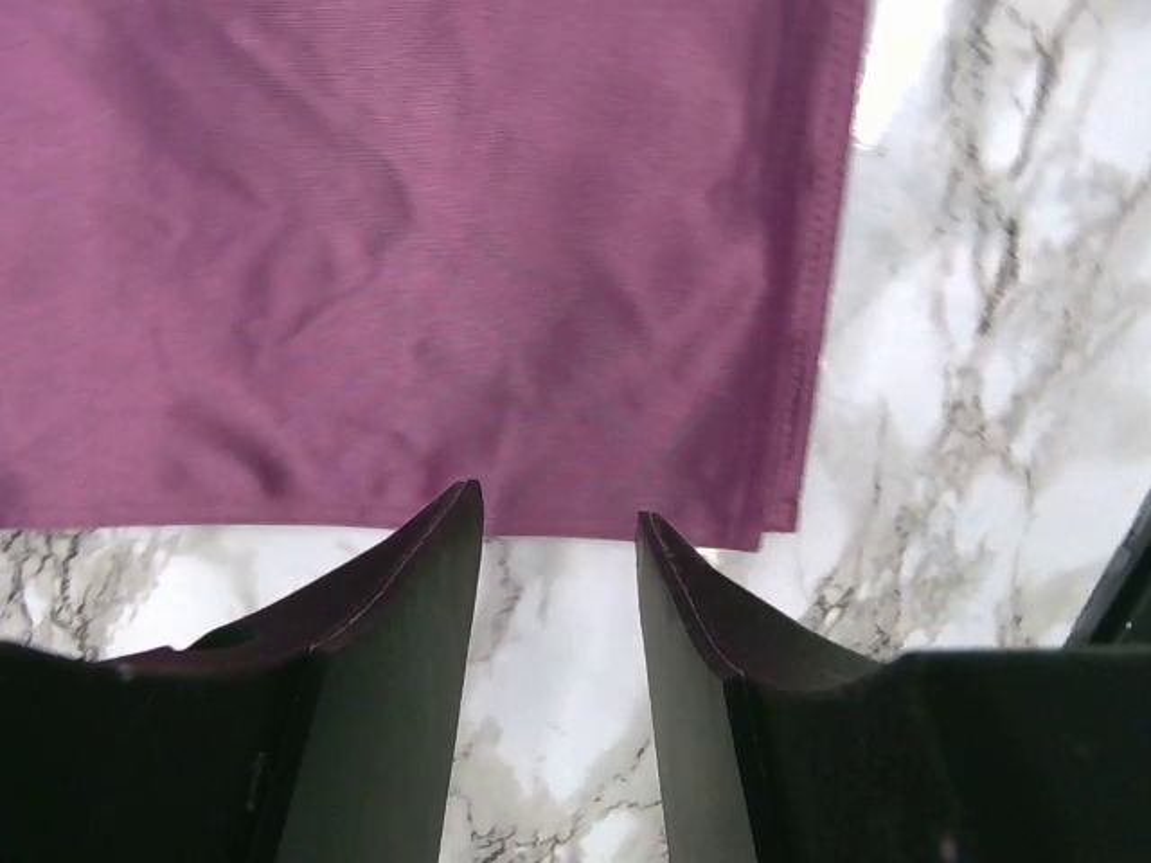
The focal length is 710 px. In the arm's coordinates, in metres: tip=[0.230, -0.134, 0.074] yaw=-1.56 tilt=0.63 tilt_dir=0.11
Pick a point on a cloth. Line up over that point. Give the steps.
Cloth: at (346, 259)
Spot straight below the gripper: (572, 455)
Offset right in the image ≈ -0.062 m
Offset up in the image ≈ 0.056 m
Image right, in the arm's axes = (cos(yaw), sin(yaw)) = (cos(-1.56), sin(-1.56)) = (0.011, -1.000)
Image up, in the arm's axes = (-sin(yaw), cos(yaw)) = (1.000, 0.011)
Move = offset right × image right + offset up × image up = -0.062 × (0.011, -1.000) + 0.056 × (1.000, 0.011) = (0.055, 0.063) m
New position = tip + move = (0.230, -0.134) + (0.055, 0.063) = (0.285, -0.071) m
Length of the move = √(0.055² + 0.063²) = 0.084 m
Already lined up (within 0.02 m)? 0.084 ≥ 0.02, so no
